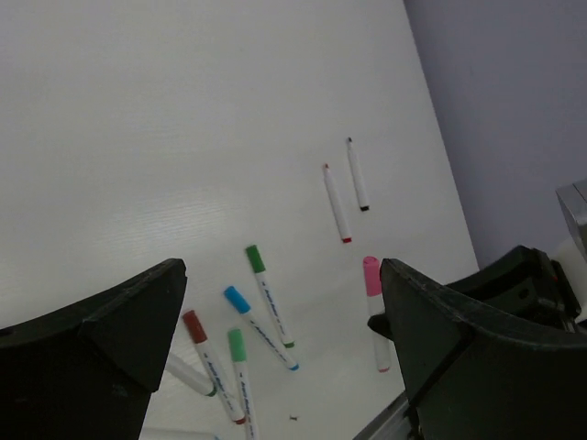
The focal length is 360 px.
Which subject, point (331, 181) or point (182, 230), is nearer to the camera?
point (182, 230)

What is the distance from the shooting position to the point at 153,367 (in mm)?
116

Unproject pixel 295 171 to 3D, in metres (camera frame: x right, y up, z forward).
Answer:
(0.000, 0.068, 0.459)

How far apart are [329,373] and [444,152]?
1.688 feet

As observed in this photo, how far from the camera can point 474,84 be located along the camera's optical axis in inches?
28.02

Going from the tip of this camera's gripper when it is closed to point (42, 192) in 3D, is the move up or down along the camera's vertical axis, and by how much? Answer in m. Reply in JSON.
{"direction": "up", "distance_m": 0.042}

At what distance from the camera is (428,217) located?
0.65 meters

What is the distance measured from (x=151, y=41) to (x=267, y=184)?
191 mm

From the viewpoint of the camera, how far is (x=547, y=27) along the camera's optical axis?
611 mm

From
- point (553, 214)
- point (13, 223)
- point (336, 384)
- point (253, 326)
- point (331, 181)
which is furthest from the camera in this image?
point (553, 214)

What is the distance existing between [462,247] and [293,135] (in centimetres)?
44.2

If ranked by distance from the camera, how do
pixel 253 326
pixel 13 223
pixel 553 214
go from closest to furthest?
1. pixel 13 223
2. pixel 253 326
3. pixel 553 214

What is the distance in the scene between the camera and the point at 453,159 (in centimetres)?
77.2

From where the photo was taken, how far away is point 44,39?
301 millimetres

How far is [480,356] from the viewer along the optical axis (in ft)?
0.23

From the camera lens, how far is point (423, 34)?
0.76m

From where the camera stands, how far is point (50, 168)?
0.943ft

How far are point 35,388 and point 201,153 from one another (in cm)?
33.4

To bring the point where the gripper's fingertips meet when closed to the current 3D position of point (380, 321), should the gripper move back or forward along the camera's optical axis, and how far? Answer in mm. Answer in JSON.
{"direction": "forward", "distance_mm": 124}

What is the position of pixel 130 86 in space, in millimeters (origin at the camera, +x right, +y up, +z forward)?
(-159, 133, 341)

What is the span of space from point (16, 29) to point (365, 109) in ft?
1.47

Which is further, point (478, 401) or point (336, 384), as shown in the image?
point (336, 384)

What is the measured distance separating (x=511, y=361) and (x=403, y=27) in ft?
2.62

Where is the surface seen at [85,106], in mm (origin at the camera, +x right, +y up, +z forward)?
(-185, 104, 312)

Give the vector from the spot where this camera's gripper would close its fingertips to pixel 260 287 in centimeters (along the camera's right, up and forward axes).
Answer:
(-3.4, -5.2, 24.5)

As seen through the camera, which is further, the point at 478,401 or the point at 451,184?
the point at 451,184

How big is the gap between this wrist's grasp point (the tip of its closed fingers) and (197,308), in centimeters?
22.5
